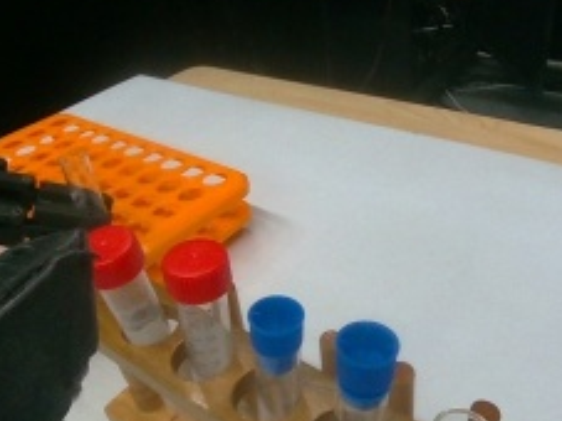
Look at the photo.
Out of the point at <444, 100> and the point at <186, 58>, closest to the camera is the point at <186, 58>.
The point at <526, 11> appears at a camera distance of 1.66 meters.
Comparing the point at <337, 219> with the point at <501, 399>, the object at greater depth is the point at <337, 219>.
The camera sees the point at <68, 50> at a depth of 1.31 meters.
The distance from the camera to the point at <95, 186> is 0.30 meters.
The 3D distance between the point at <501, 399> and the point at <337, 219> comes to 0.18 meters.
